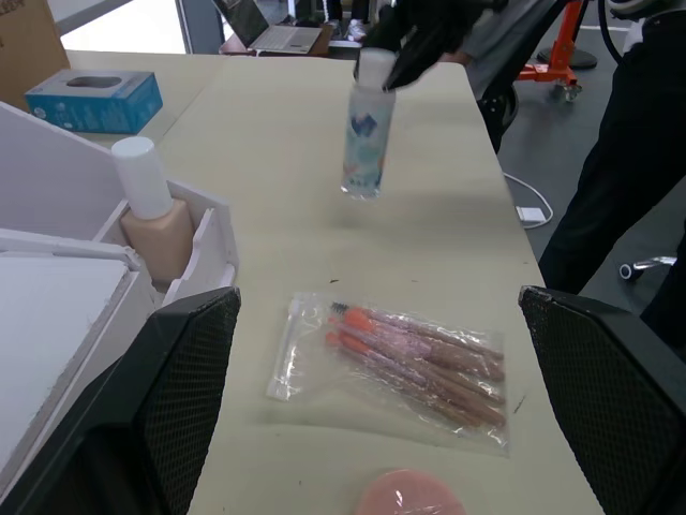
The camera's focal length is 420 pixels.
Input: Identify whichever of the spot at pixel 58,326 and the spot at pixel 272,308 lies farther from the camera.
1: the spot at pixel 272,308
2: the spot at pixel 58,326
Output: 1
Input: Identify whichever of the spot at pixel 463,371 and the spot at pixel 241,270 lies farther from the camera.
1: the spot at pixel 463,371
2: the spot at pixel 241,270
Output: 2
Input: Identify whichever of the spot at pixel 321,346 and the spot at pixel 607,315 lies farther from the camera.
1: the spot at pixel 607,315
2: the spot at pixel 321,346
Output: 2
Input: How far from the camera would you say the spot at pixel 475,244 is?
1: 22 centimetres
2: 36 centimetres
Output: 2
